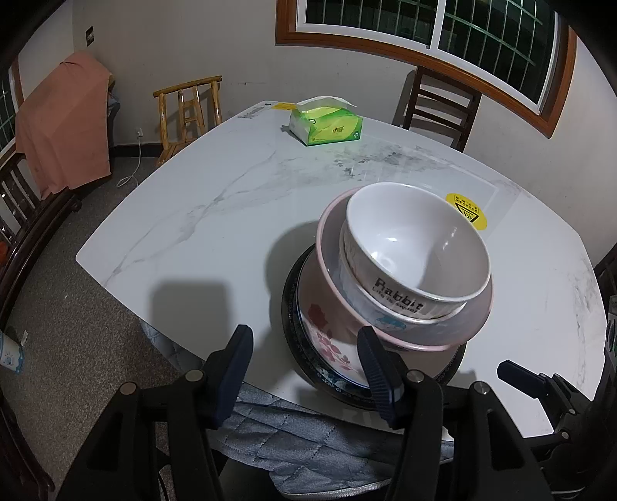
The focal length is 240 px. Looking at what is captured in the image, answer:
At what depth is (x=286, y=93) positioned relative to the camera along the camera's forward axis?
1.023 metres

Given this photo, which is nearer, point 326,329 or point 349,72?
point 326,329

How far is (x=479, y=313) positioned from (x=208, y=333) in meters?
0.243

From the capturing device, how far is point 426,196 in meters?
0.181

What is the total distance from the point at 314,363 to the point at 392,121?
1.241m

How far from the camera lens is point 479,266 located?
5.61 inches

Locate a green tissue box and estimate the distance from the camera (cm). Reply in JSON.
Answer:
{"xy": [328, 125], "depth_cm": 41.4}

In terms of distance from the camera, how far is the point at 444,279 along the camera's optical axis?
173 millimetres

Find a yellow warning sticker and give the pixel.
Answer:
(465, 210)

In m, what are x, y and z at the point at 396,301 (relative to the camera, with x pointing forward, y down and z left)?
(0.128, 0.021, -0.054)

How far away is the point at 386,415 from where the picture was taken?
2.54 inches

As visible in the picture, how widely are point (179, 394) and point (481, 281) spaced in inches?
7.03

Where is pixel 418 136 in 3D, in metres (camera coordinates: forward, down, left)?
(0.546, -0.375, -0.331)

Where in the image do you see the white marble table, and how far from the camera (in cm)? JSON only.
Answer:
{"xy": [193, 231], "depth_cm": 29.8}

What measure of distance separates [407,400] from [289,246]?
240 mm

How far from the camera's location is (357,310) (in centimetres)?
15.0

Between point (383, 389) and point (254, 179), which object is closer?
point (383, 389)

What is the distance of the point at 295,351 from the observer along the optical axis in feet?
0.608

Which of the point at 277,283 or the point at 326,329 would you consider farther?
the point at 277,283

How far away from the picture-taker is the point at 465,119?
2.612 feet

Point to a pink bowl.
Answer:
(328, 285)

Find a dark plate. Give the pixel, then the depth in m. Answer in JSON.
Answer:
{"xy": [289, 308], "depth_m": 0.202}
